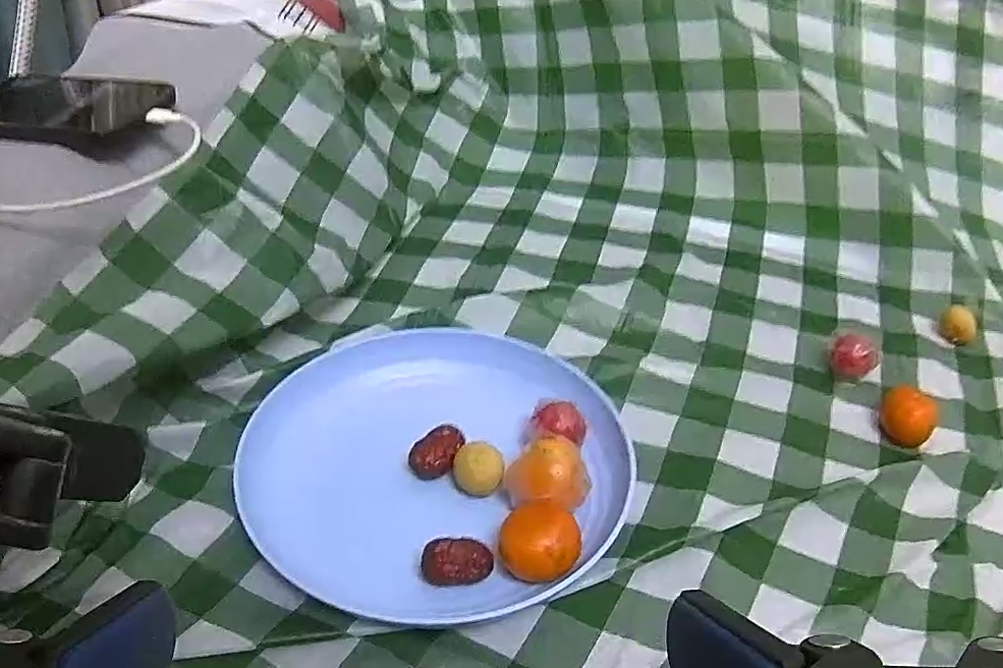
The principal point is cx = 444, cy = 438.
Output the position of the black phone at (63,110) relative to the camera: x, y, z in cm, axes x right, y down, z forward. (-22.6, -18.8, 41.3)
